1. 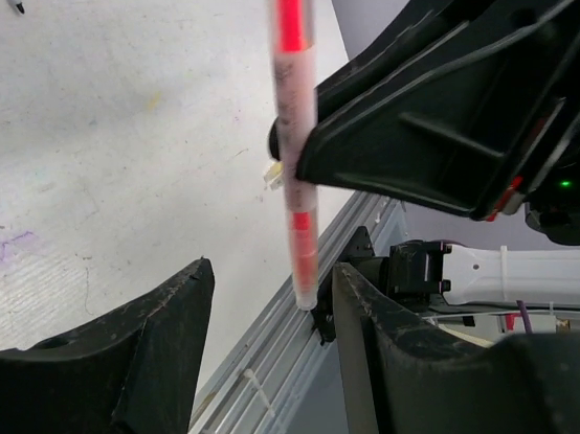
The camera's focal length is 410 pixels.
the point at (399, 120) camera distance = 12.1 cm
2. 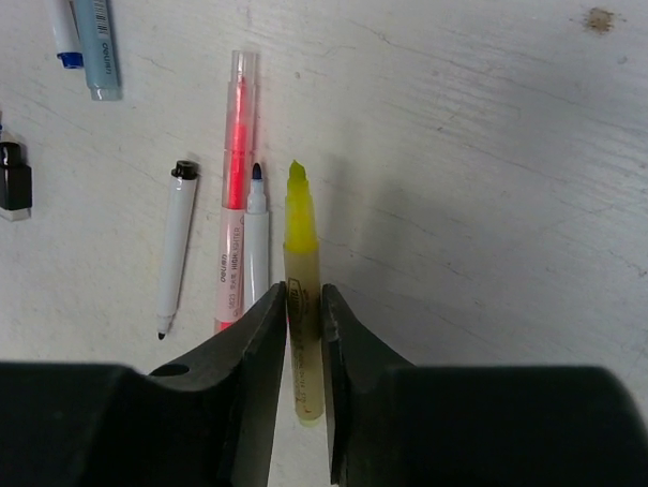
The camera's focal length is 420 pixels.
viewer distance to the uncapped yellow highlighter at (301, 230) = 12.7 cm
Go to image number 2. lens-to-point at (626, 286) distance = 11.4 cm
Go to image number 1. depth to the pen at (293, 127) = 10.6 cm
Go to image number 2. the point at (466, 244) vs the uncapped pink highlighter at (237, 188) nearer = the point at (466, 244)
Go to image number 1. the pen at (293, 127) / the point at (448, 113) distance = 5.8 cm
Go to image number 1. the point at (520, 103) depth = 13.7 cm
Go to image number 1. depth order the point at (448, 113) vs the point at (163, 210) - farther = the point at (163, 210)
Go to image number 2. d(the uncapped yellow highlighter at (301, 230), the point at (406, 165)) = 3.9 cm
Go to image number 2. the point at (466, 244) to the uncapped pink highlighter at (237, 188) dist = 8.1 cm
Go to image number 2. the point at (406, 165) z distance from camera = 13.1 cm
